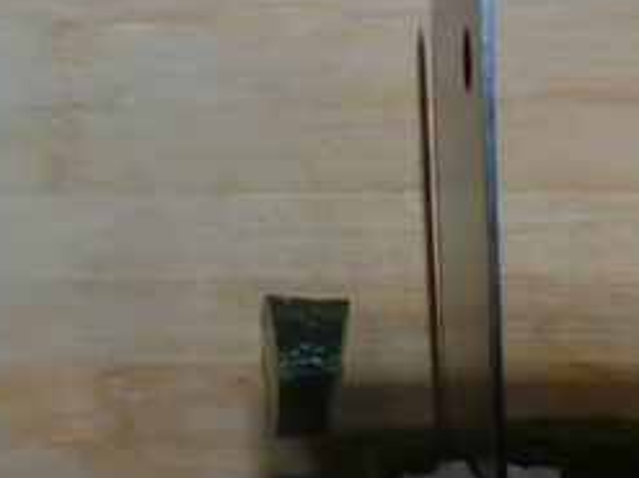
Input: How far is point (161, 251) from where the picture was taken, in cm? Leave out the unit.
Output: 26.8
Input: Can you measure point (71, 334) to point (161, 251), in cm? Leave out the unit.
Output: 2.8
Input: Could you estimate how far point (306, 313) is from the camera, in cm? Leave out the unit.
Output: 25.0
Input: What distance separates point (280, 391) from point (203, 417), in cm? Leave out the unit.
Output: 3.5
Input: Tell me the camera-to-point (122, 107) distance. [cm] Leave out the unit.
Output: 26.6
